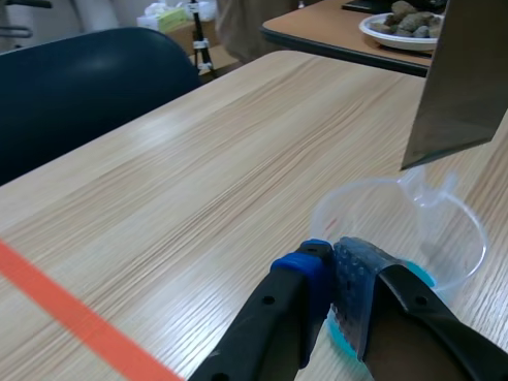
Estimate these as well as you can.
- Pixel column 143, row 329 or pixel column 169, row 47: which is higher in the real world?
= pixel column 169, row 47
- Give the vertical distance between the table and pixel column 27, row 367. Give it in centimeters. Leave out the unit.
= 0.0
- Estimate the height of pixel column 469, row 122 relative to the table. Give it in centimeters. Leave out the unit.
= 16.3
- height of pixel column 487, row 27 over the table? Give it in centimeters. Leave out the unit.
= 19.8
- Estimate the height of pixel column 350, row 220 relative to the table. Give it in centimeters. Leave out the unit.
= 6.5
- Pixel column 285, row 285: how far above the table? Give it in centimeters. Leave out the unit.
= 16.4
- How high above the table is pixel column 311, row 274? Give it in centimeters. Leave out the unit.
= 16.1
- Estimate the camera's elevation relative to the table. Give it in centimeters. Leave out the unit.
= 23.4
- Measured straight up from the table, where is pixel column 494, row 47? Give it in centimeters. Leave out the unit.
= 19.1
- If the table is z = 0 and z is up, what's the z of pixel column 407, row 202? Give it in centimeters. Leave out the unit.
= 7.2
